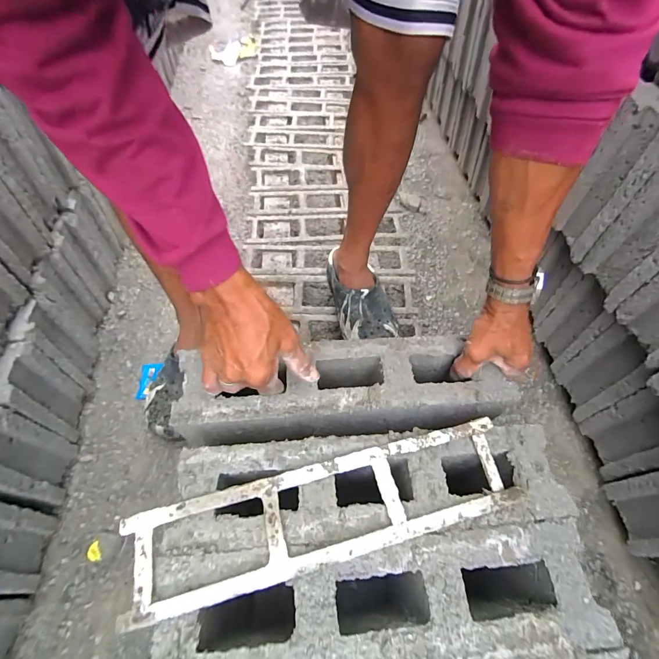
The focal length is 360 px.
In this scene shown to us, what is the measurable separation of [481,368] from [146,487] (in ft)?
1.83

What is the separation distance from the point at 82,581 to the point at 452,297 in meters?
0.84

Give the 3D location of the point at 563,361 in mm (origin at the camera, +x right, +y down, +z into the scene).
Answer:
(426, 59, 653)

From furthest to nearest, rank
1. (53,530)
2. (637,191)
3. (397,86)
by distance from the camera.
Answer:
1. (53,530)
2. (637,191)
3. (397,86)

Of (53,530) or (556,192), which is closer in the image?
(556,192)

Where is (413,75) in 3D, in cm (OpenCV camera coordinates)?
(8.3, -25.2, 35.6)

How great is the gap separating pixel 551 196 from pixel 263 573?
412 mm

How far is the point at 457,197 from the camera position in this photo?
1.03 metres

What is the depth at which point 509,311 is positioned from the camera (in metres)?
0.39

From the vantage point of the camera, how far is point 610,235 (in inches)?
19.41

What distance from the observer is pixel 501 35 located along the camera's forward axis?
0.26 meters

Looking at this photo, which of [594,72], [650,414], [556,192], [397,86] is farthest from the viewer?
[650,414]

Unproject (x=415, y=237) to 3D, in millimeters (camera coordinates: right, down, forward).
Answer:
(224, -237, 928)

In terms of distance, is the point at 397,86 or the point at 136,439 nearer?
the point at 397,86

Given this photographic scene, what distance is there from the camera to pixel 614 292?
0.49 m

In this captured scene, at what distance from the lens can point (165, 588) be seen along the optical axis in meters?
0.31

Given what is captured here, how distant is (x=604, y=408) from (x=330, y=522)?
1.614ft

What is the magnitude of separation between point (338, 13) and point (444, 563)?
2.157 feet

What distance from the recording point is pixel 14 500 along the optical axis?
482mm

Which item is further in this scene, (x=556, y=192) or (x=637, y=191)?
(x=637, y=191)

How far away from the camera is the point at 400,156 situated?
0.45 m

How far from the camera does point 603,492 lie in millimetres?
592

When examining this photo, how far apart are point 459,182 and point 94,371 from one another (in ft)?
3.46
